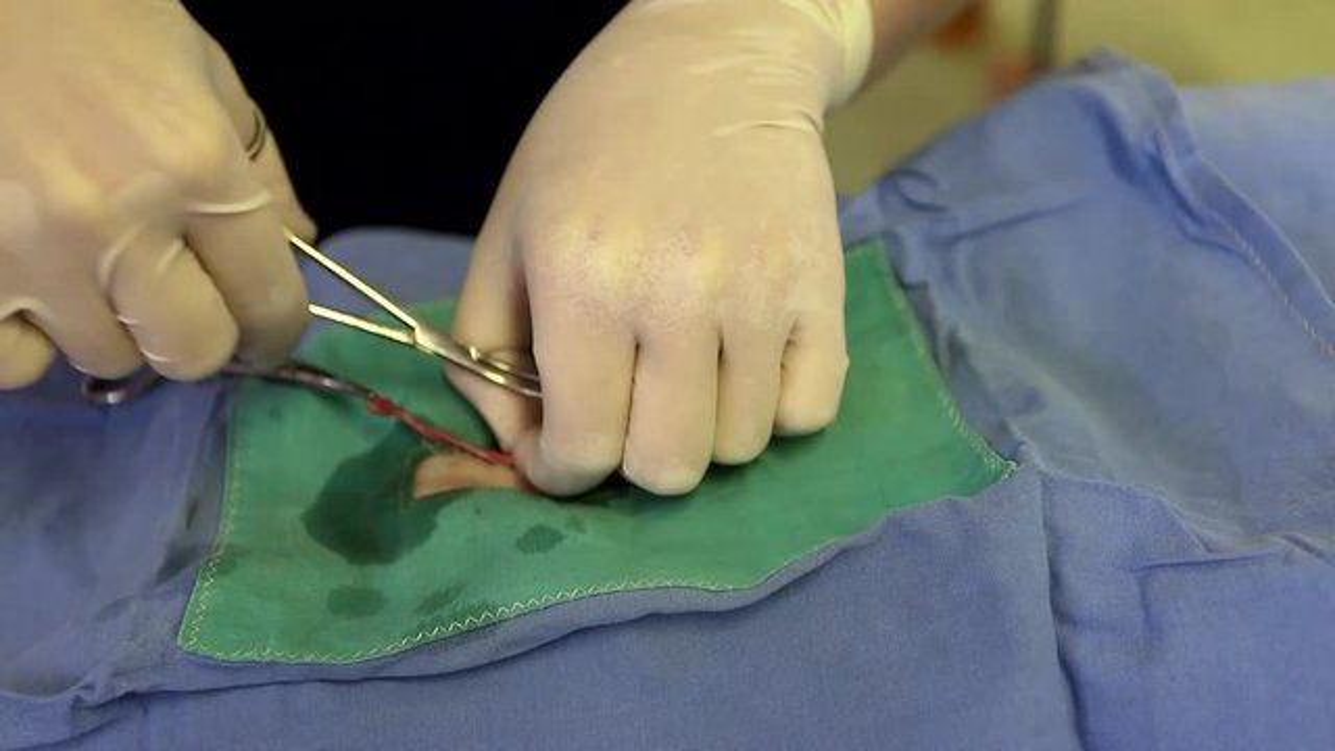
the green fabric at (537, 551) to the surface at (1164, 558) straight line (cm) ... 14.8
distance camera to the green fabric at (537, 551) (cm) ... 54.0
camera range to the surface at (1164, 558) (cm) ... 52.5
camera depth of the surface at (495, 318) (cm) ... 59.5
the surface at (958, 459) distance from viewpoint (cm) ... 55.9
